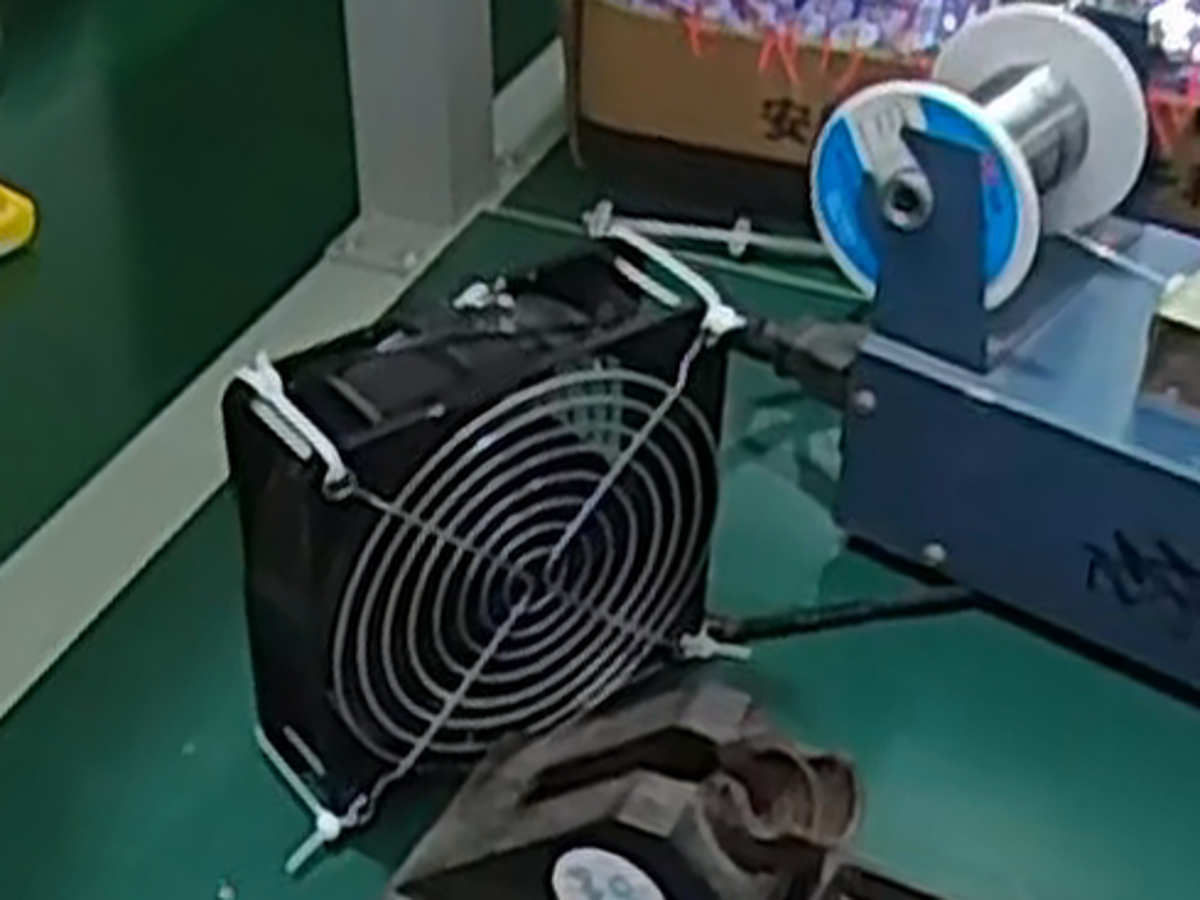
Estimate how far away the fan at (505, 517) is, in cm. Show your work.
Endpoints: (646, 244), (293, 870)
Actual span ≈ 18.1 cm
Span in the image = √((646 - 293)² + (870 - 244)²) = 719 px
Focal length ≈ 1920 px
Distance from the camera = focal length · actual span / span in the image = 1920 · 18.1 / 719 = 48.3 cm
